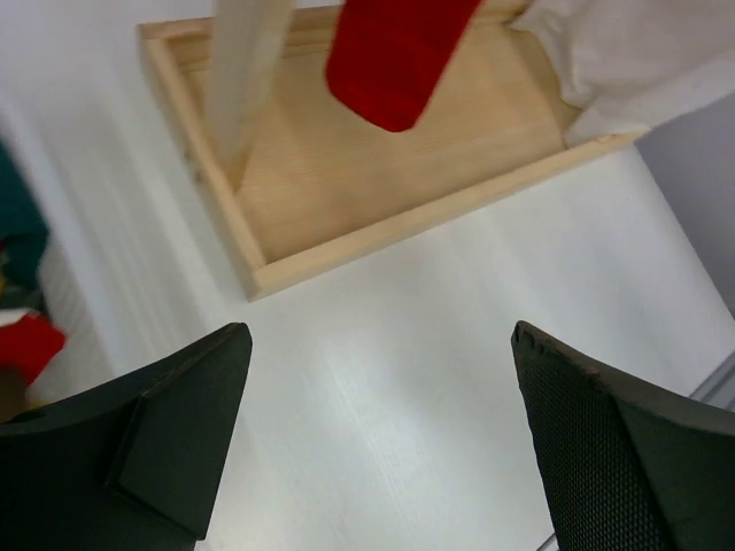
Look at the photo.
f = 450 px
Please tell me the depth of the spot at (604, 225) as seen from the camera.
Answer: 0.582 m.
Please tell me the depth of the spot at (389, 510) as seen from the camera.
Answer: 0.378 m.
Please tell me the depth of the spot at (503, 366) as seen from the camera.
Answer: 0.461 m.
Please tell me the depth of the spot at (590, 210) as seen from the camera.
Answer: 0.580 m.
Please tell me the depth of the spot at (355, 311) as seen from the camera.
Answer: 0.415 m.
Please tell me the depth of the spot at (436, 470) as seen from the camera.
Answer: 0.404 m.
